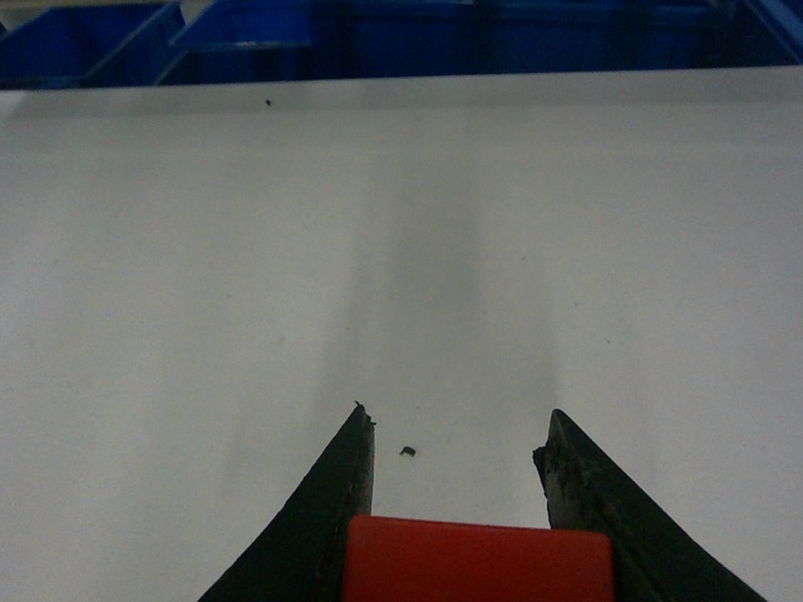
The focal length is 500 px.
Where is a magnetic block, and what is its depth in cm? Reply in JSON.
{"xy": [477, 559], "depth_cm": 6.2}
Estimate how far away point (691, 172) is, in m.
0.302
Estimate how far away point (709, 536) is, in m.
0.193
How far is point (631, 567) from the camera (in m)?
0.065
